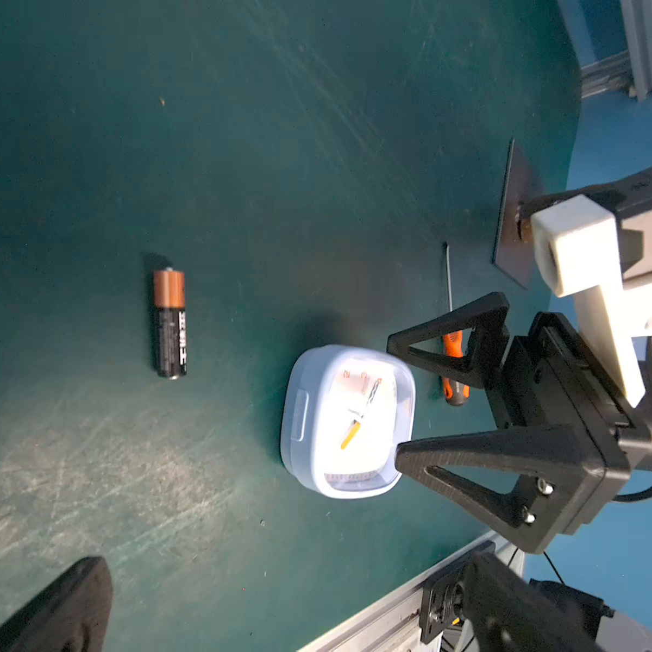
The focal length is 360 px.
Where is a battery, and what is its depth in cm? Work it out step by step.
Location: (169, 279)
Endpoints: (168, 268), (172, 378)
Size in pixels = sqrt((172 - 168)^2 + (378 - 268)^2) = 110 px
Real size ≈ 5.1 cm
Depth = focal length * real size / size in pixels = 360 * 5.1 / 110 = 16.7 cm
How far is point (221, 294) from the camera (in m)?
0.20
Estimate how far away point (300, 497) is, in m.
0.26
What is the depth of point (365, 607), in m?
0.34
